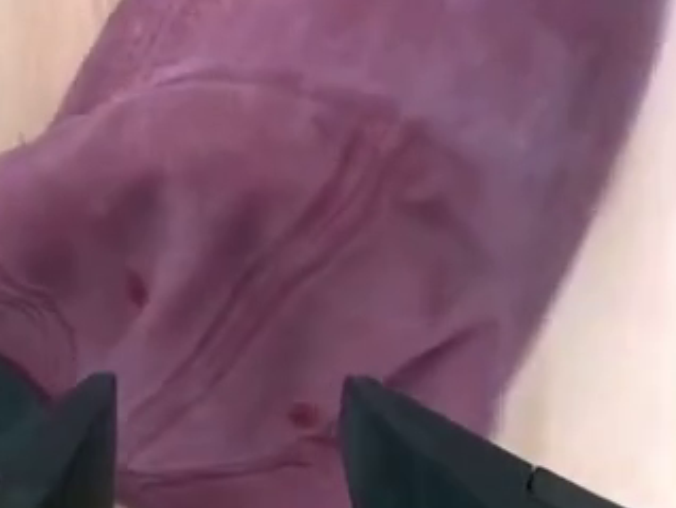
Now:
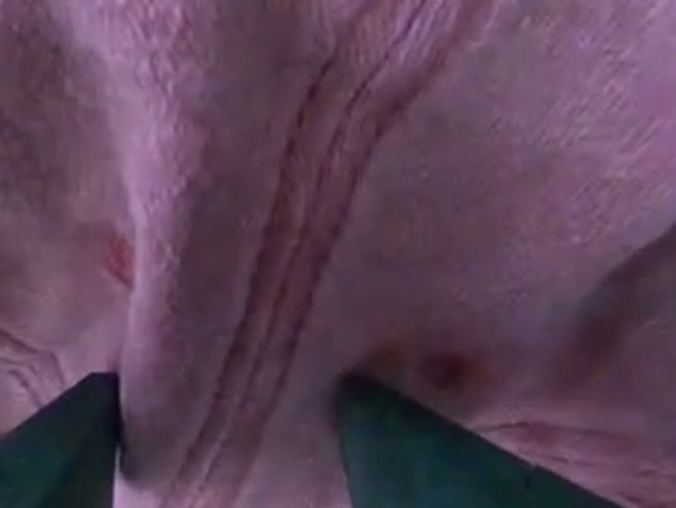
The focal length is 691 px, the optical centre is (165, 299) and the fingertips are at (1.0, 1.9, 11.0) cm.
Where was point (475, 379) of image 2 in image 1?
[315, 422]
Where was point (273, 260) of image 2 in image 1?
[223, 334]
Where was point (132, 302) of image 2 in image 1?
[137, 322]
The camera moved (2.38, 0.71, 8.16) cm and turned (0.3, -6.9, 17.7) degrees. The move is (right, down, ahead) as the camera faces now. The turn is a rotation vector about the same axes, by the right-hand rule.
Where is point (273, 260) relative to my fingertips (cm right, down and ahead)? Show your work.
In image 1: (223, 334)
Lens distortion: small
With the camera's turn undone = (223, 334) rotated by (-0.3, 6.9, -17.7) degrees = (315, 306)
Parallax in y = 306 − 260 = 46 px
Pixels from centre = 306 − 299 = 7 px
Depth = (focal length × move down − pixels from centre × move ahead) ÷ parallax = (691 × 0.71 − 7 × 8.16) ÷ 46 = (490.61 − 57.12) ÷ 46 = 433.49 ÷ 46 = 9.4 cm
Right of the camera = (x − centre x) × depth ÷ focal length = (273 − 165) × 9.4 ÷ 691 = 1.5 cm
Down from the camera = (y − centre y) × depth ÷ focal length = (260 − 299) × 9.4 ÷ 691 = -0.5 cm
Offset = (right, down, depth) − fingertips = (1.5, -0.5, 9.4) − (1.0, 1.9, 11.0) = (0.5, -2.4, -1.6) cm
Is that point where the fingertips would close? no
